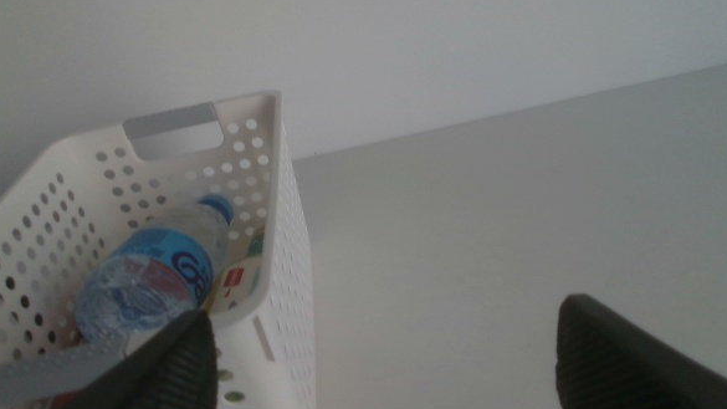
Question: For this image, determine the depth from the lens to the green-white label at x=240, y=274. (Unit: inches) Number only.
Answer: 17.5

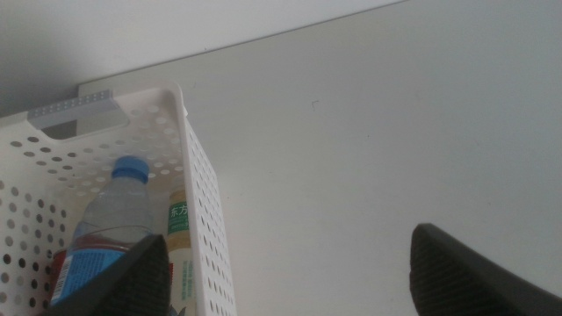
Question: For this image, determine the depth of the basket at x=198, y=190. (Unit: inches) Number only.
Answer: 11.2

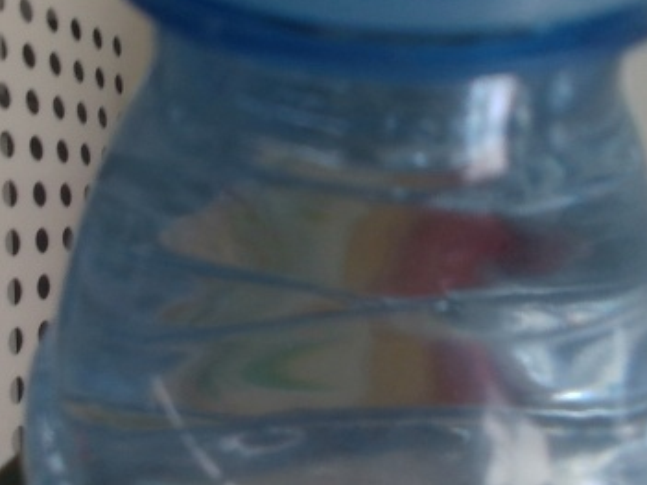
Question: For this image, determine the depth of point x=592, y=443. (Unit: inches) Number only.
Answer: 3.9

